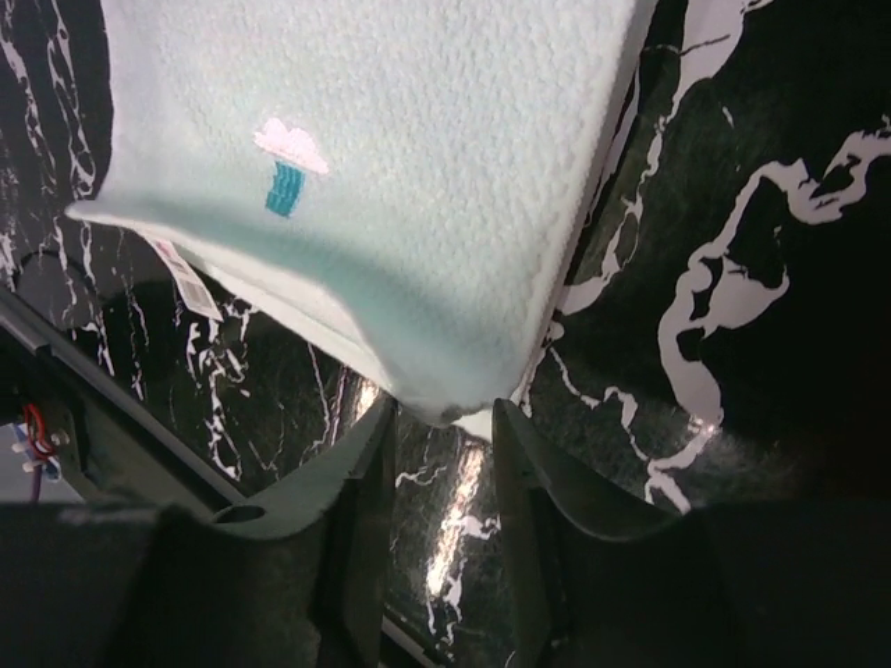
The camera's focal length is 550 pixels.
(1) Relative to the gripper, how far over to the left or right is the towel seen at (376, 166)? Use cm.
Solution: Left 2 cm
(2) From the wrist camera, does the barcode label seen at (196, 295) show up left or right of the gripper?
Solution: Left
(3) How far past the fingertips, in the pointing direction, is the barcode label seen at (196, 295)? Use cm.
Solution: 11 cm
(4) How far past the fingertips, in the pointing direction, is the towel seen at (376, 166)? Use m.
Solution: 0.07 m
